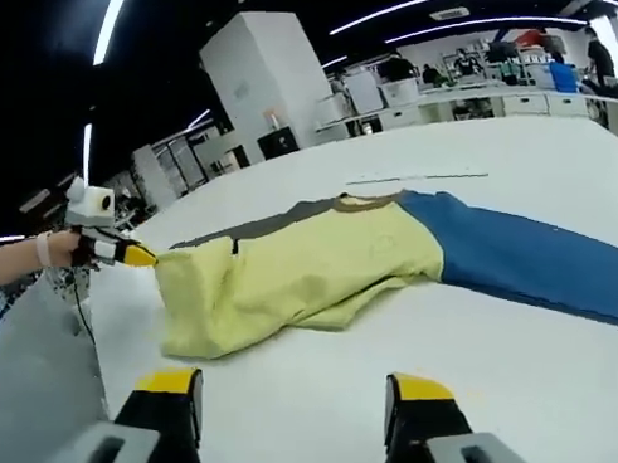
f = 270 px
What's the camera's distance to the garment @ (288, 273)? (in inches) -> 10.9 inches
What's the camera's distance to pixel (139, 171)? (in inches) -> 184.6 inches
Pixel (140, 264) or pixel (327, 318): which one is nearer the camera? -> pixel (327, 318)
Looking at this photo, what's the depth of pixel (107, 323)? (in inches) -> 14.9 inches
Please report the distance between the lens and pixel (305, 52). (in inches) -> 114.5 inches
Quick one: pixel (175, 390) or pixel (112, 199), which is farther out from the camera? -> pixel (112, 199)
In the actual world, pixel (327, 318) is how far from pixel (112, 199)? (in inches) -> 15.3 inches
